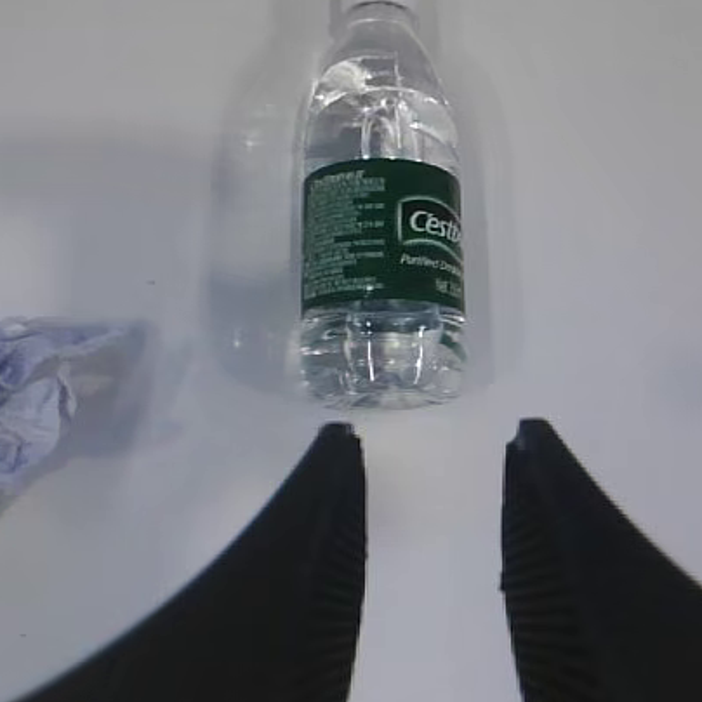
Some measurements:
<question>How far does the hand need to go straight ahead to be even with the bottle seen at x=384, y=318? [mm]</question>
<answer>Around 157 millimetres</answer>
<question>How far to the left or right of where the gripper is pointing is the bottle? [mm]</question>
<answer>Left 13 millimetres</answer>
